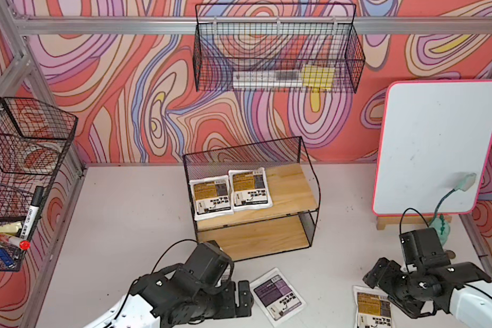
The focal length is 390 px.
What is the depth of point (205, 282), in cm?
62.7
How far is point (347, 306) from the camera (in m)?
0.923
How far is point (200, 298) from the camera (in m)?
0.644
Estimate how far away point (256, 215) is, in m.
0.899
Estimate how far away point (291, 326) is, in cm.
89.7
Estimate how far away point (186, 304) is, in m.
0.572
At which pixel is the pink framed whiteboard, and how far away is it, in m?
(426, 144), 0.963 m
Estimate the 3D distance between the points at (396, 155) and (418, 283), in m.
0.425
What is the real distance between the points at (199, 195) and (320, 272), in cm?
36.0
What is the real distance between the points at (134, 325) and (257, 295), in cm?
46.2
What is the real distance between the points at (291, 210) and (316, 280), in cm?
20.2
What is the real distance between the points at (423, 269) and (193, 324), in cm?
40.8
